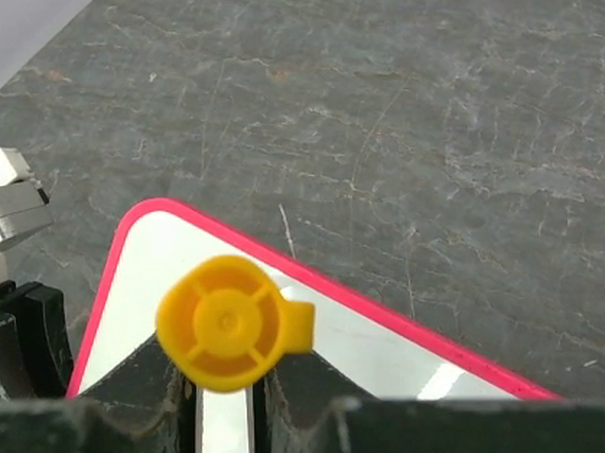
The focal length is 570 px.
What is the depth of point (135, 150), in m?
0.513
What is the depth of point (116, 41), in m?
0.587
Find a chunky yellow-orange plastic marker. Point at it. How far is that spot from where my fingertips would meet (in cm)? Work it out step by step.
Where the fingertips would meet: at (224, 302), depth ≈ 14.9 cm
Chunky yellow-orange plastic marker: at (227, 325), depth ≈ 8.8 cm
Forward = object depth − fingertip depth = 8.8 − 14.9 = -6.1 cm
Right of the fingertips ≈ 0.1 cm
Down from the fingertips ≈ -0.4 cm
Total distance = √(forward² + right² + down²) = √((-6.1)² + 0.1² + (-0.4)²) = 6.1 cm
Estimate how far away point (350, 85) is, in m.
0.483
